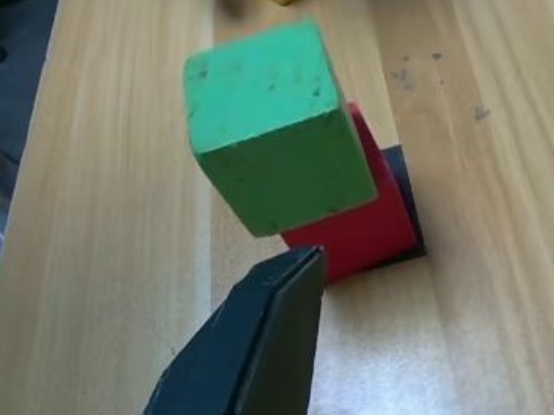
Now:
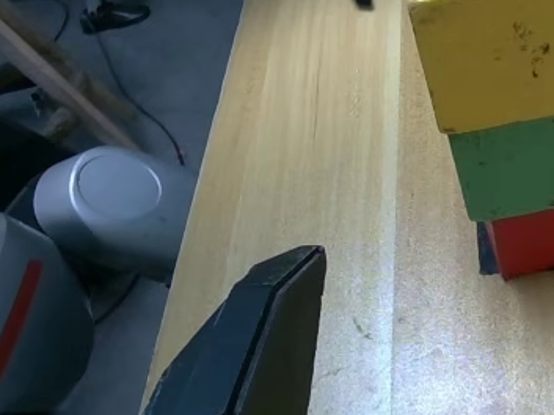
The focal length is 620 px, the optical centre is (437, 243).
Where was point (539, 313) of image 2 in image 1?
[352, 316]
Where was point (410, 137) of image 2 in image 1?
hidden
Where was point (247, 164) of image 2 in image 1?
[57, 206]
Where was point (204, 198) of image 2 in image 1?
[13, 247]
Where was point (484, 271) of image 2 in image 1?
hidden
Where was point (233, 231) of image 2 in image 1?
[44, 278]
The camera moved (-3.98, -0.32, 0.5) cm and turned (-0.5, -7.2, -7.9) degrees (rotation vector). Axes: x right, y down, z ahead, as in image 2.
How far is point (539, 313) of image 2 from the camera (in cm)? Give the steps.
Same point in image 1: (352, 316)
Lens distortion: small
With the camera's turn undone = (352, 316) rotated by (0.5, 7.2, 7.9) degrees = (422, 303)
Parallax in x = 422 - 539 = -117 px
Pixels from centre = 422 - 437 = -15 px
Depth = (focal length · move right - pixels from centre · move ahead) / parallax = (620 · (-3.98) - (-15) · 0.5) / (-117) = (-2467.6 - (-7.5)) / (-117) = -2460.1 / (-117) = 21.0 cm
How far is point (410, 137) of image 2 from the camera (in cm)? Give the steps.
Same point in image 1: hidden, so can't triangulate
Estimated depth ≈ 26.7 cm
